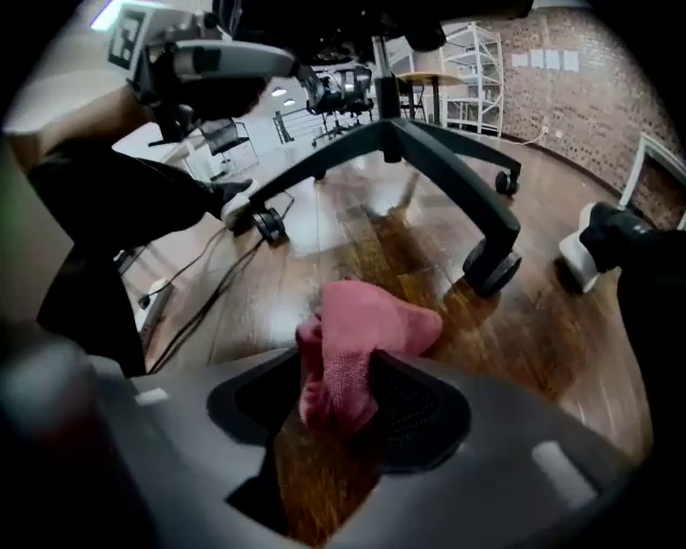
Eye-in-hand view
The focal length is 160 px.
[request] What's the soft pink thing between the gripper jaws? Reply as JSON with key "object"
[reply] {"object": "cloth"}
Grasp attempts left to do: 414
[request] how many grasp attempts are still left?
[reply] There are 414 grasp attempts left.
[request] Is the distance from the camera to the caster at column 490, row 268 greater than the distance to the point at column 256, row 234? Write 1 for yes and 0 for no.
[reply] 0
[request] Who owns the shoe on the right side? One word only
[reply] Unknown
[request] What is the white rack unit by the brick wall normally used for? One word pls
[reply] Storage
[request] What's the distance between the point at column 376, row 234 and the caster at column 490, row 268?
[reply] about 19.0 cm
